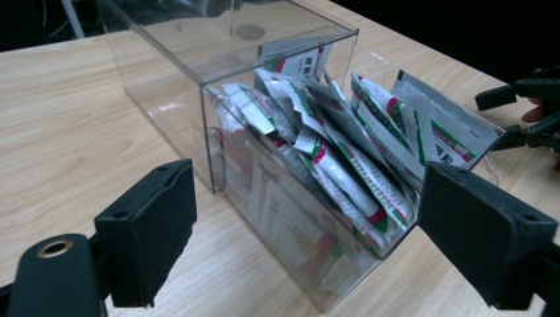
distance to pixel <49, 16> minus distance to pixel <309, 130> (inches): 49
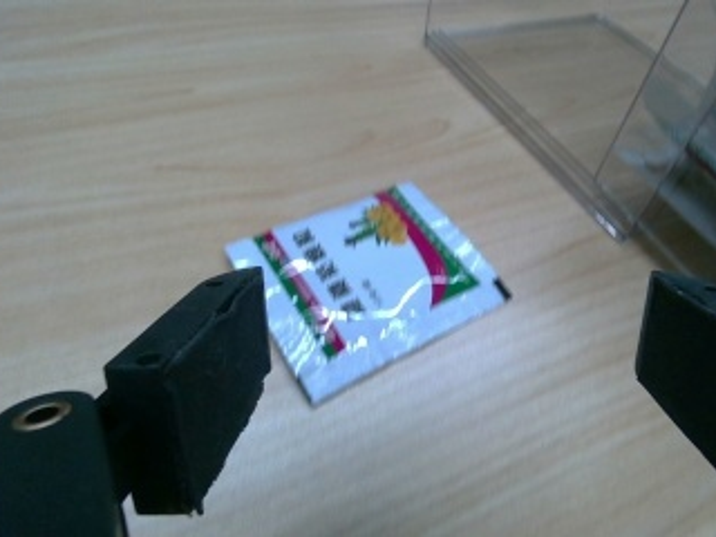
distance to pixel <479, 153> minus distance to pixel <538, 408> (inches): 3
